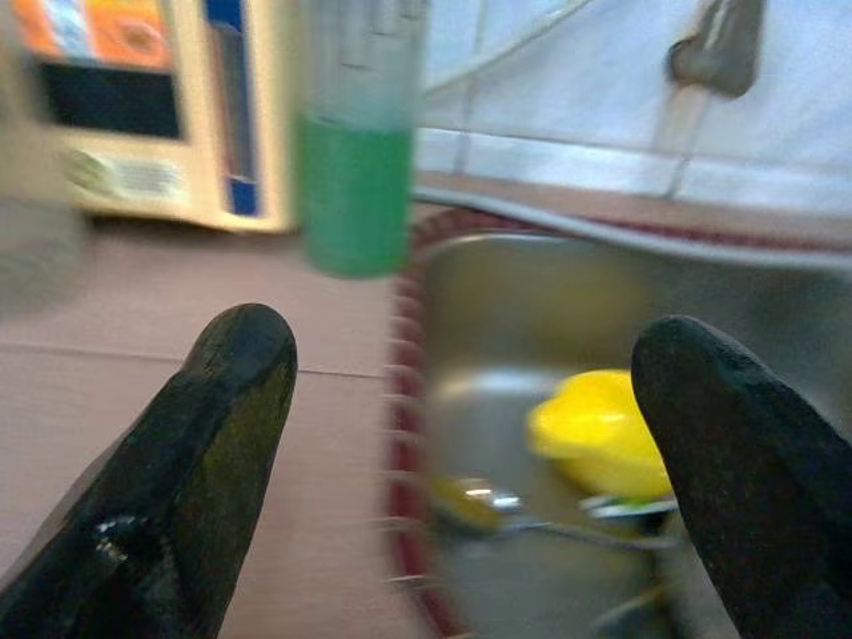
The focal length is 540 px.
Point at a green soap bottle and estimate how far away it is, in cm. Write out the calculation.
Location: (356, 145)
Edge pixels: (301, 139), (414, 139)
Size in pixels = 414 − 301 = 113 px
Real size ≈ 5.5 cm
Depth = focal length × real size ÷ size in pixels = 540 × 5.5 ÷ 113 = 26.3 cm
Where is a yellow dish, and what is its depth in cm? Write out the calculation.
Location: (601, 433)
Edge pixels: (568, 378), (613, 497)
Size in pixels = √((613 − 568)² + (497 − 378)²) = 127 px
Real size ≈ 9.3 cm
Depth = focal length × real size ÷ size in pixels = 540 × 9.3 ÷ 127 = 39.5 cm
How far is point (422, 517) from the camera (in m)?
0.186
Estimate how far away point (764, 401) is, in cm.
7.1
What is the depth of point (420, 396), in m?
0.240
